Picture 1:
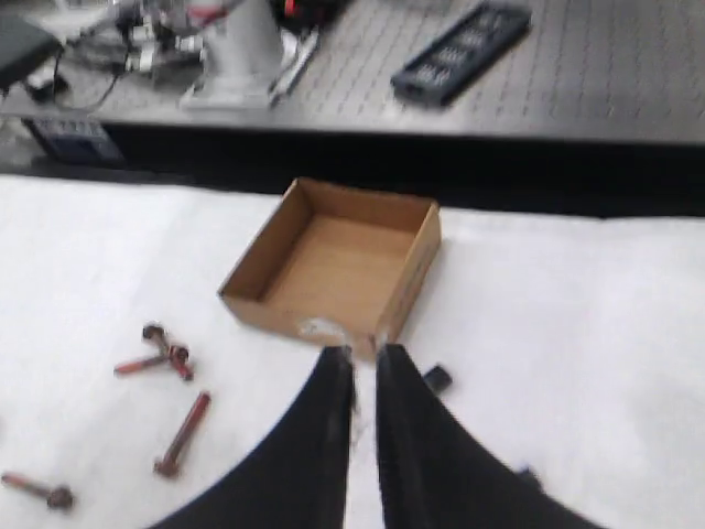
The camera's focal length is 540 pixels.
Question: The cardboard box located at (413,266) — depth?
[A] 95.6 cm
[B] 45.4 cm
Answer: B

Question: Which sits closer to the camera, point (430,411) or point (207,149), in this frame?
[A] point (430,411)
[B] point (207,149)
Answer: A

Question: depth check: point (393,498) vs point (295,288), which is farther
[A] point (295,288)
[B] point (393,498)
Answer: A

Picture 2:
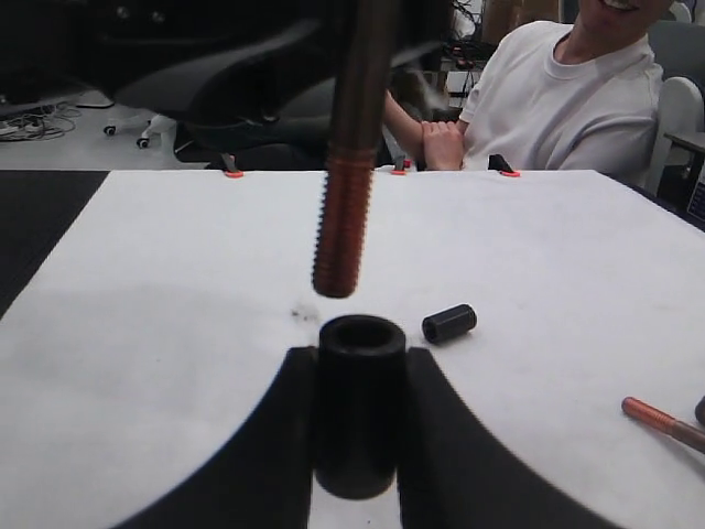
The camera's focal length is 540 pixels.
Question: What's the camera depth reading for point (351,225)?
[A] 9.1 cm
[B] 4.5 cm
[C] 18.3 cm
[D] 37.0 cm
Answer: A

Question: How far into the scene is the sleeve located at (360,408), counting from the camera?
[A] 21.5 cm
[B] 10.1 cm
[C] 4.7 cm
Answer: B

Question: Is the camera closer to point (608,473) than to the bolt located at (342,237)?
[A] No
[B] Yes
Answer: A

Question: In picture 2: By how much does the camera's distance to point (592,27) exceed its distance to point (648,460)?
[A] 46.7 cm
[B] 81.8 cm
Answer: A

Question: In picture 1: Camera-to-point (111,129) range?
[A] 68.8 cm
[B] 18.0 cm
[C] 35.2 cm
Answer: A

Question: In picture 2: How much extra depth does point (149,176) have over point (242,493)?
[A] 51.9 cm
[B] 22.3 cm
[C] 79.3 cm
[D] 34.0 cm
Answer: A

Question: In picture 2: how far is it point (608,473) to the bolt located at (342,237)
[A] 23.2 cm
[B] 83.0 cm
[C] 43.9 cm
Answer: A

